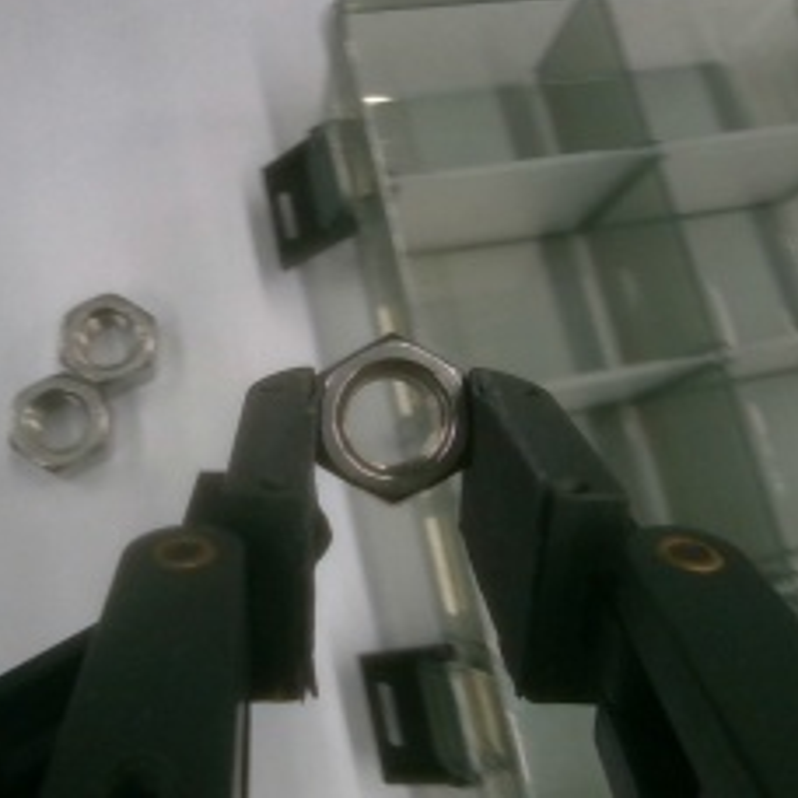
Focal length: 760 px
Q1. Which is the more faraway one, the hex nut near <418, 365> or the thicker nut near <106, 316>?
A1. thicker nut

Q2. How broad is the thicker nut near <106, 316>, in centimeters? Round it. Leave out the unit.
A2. 2

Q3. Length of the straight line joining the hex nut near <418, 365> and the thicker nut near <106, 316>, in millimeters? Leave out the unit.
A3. 107

